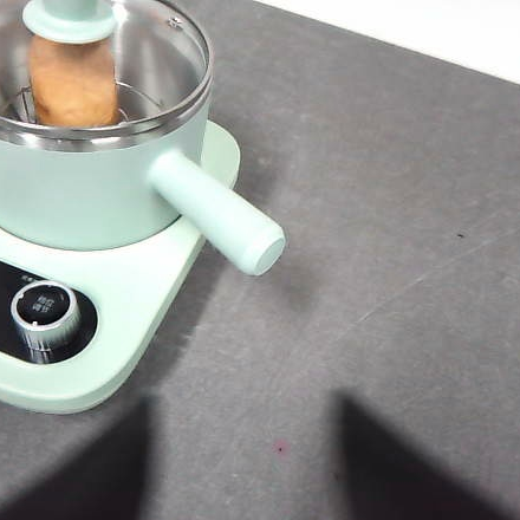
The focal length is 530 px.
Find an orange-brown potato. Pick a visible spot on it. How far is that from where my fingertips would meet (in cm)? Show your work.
Where the fingertips would meet: pixel (247, 409), depth ~ 12.3 cm
Orange-brown potato: pixel (72, 85), depth ~ 30.2 cm
Ahead = object depth - fingertip depth = 30.2 - 12.3 = 17.9 cm
Right of the fingertips ~ -9.7 cm
Down from the fingertips ~ -14.1 cm
Total distance = sqrt(ahead**2 + right**2 + down**2) = sqrt(17.9**2 + (-9.7)**2 + (-14.1)**2) = 24.8 cm
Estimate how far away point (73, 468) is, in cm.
8.7
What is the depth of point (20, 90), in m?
0.353
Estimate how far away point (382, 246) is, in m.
0.449
